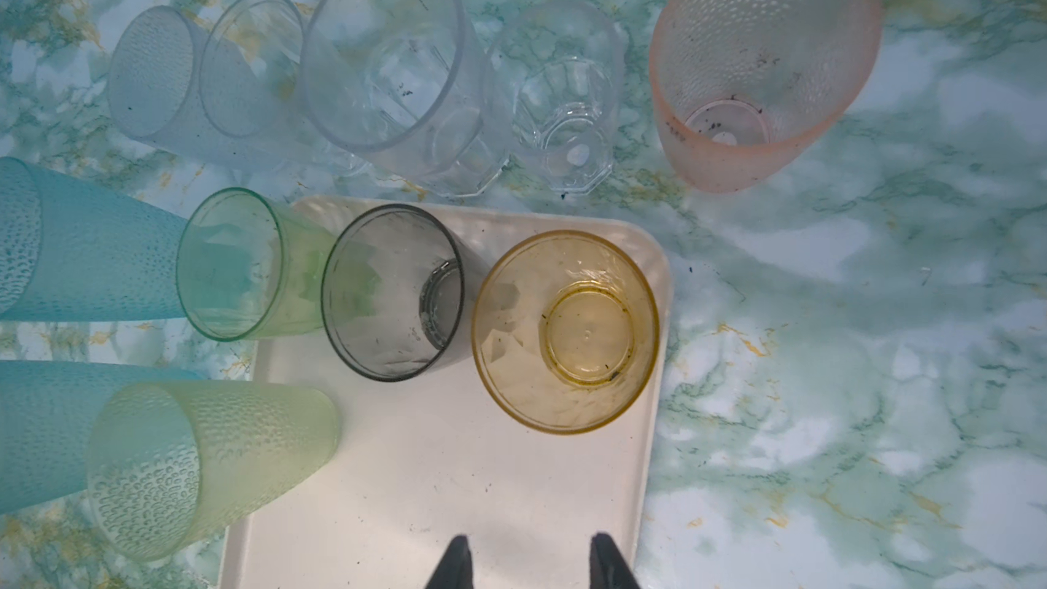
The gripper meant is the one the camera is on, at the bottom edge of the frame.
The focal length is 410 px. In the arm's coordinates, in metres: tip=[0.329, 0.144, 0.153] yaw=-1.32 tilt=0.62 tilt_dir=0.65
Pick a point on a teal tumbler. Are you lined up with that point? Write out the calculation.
Teal tumbler: at (63, 251)
Spot straight below the gripper: (591, 443)
Offset right in the image ≈ -0.250 m
Offset up in the image ≈ 0.095 m
Image right, in the arm's axes = (cos(yaw), sin(yaw)) = (cos(-1.32), sin(-1.32)) = (0.248, -0.969)
Image up, in the arm's axes = (-sin(yaw), cos(yaw)) = (0.969, 0.248)
Move = offset right · image right + offset up · image up = -0.250 · (0.248, -0.969) + 0.095 · (0.969, 0.248) = (0.030, 0.266) m
New position = tip + move = (0.329, 0.144) + (0.030, 0.266) = (0.359, 0.410) m
Length of the move = √(0.030² + 0.266²) = 0.268 m
Lined up (within 0.02 m)? 0.268 ≥ 0.02, so no
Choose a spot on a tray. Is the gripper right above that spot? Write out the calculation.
Tray: at (436, 468)
Spot straight below the gripper: (591, 443)
Offset right in the image ≈ -0.096 m
Offset up in the image ≈ -0.020 m
Image right, in the arm's axes = (cos(yaw), sin(yaw)) = (cos(-1.32), sin(-1.32)) = (0.248, -0.969)
Image up, in the arm's axes = (-sin(yaw), cos(yaw)) = (0.969, 0.248)
Move = offset right · image right + offset up · image up = -0.096 · (0.248, -0.969) + (-0.020) · (0.969, 0.248) = (-0.043, 0.088) m
New position = tip + move = (0.329, 0.144) + (-0.043, 0.088) = (0.286, 0.232) m
Length of the move = √((-0.043)² + 0.088²) = 0.098 m
Lined up (within 0.02 m)? 0.098 ≥ 0.02, so no
